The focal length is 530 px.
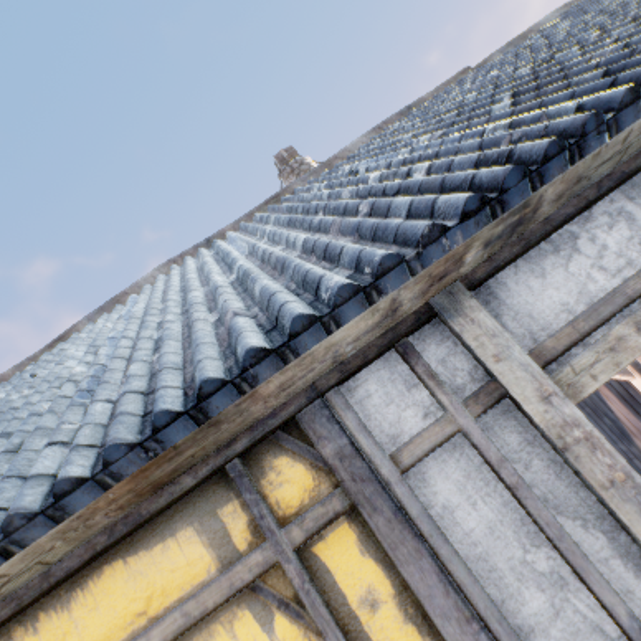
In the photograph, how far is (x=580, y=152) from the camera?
6.51 ft

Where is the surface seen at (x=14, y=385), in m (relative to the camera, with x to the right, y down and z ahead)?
(-2.77, 0.59, 4.78)

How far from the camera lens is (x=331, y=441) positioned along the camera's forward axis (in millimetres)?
2257

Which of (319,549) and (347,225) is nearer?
(319,549)

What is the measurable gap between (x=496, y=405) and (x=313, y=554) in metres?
0.98

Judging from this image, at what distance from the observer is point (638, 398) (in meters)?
5.41

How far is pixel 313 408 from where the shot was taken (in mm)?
2322

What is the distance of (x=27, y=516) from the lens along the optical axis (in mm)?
1713

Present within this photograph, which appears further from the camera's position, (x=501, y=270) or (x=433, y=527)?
(x=501, y=270)

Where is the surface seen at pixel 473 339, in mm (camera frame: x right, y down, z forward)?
(665, 82, 2299)

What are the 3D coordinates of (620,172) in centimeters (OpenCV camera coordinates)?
(143, -71, 251)

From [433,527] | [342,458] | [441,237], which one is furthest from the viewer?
[342,458]

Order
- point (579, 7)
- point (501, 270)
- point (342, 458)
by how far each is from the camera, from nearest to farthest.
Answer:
point (342, 458) → point (501, 270) → point (579, 7)

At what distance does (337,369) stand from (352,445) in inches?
13.3

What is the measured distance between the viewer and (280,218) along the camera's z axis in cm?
453

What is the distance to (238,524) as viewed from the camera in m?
2.22

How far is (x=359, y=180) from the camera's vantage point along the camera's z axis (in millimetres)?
3918

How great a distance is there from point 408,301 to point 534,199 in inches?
24.8

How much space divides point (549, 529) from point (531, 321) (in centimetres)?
87

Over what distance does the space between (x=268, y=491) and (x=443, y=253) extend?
4.02 ft

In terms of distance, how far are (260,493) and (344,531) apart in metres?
0.39

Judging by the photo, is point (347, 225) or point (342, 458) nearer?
point (342, 458)

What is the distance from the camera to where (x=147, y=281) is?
6.05m
